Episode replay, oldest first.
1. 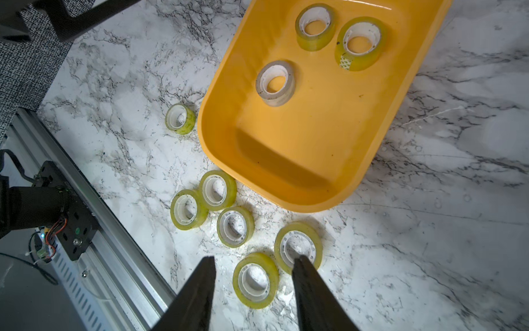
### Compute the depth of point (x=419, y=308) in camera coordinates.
18.2 cm

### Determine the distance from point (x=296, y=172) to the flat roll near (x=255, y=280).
12.6 cm

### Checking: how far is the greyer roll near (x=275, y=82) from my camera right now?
24.6 cm

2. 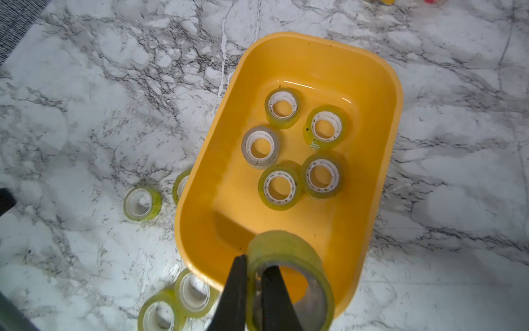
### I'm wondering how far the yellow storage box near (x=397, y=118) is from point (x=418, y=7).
22.2 cm

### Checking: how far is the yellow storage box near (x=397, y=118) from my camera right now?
18.2 cm

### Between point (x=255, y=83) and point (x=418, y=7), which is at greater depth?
Point (x=418, y=7)

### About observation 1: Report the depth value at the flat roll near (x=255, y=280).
22.7 cm

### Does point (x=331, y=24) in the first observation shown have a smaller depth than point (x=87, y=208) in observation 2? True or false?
True

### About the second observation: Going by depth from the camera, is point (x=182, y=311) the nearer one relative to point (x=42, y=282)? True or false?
True

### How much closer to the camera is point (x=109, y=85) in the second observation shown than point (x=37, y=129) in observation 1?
8.9 cm

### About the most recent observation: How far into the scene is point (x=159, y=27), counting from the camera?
31.2 cm

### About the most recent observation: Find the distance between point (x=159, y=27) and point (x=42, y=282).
38.3 cm

